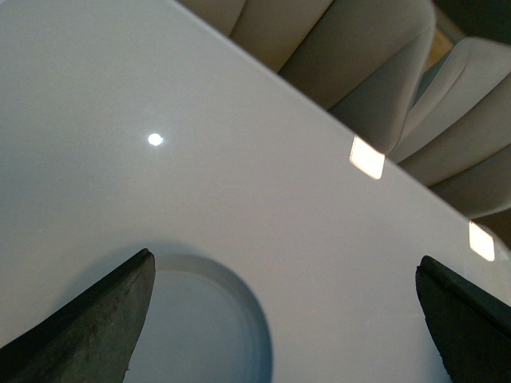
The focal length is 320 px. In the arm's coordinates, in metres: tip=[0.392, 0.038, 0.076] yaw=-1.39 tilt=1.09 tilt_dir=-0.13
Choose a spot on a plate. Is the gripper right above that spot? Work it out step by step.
Plate: at (200, 327)
Where the gripper would land: (122, 324)
Gap right in the picture ≈ 0.071 m
Gap up in the picture ≈ 0.001 m
Picture right, in the arm's axes = (cos(yaw), sin(yaw)) = (cos(-1.39), sin(-1.39)) = (0.180, -0.984)
Picture up, in the arm's axes = (-sin(yaw), cos(yaw)) = (0.984, 0.180)
Move = gap right × picture right + gap up × picture up = 0.071 × (0.180, -0.984) + 0.001 × (0.984, 0.180) = (0.014, -0.070) m
New position = tip + move = (0.392, 0.038) + (0.014, -0.070) = (0.406, -0.032) m
Distance to move = √(0.014² + (-0.070)²) = 0.071 m
Lined up (within 0.02 m)? 0.071 ≥ 0.02, so no
